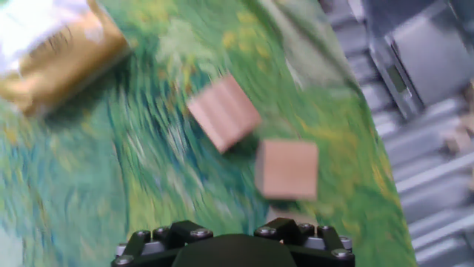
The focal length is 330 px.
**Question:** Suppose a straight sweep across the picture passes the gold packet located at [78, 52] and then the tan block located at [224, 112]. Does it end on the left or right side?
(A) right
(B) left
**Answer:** A

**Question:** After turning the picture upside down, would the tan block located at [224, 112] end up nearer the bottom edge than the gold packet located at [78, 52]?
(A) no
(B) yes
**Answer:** A

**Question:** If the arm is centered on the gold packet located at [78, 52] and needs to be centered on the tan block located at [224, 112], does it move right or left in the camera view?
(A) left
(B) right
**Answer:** B

